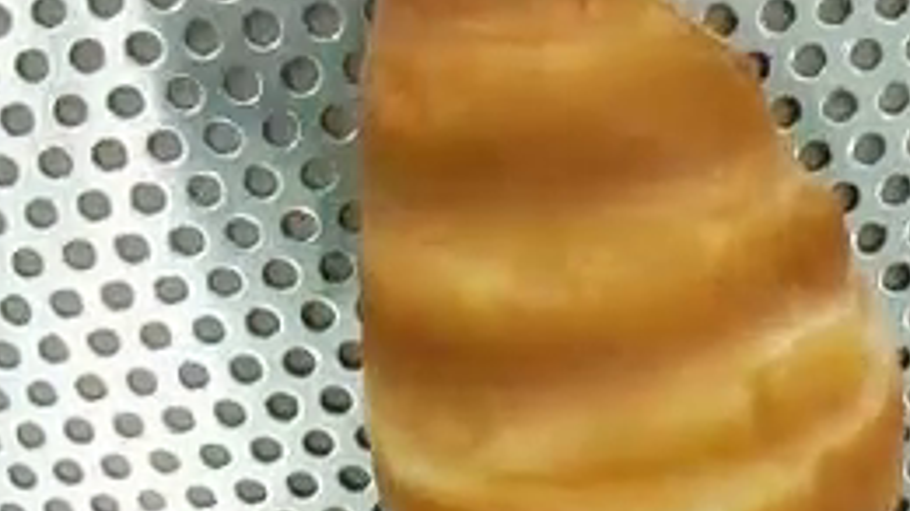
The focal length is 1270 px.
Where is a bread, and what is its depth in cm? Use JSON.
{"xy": [635, 386], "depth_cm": 13.8}
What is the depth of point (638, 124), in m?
0.14
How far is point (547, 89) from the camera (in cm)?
13.6
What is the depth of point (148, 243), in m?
0.17
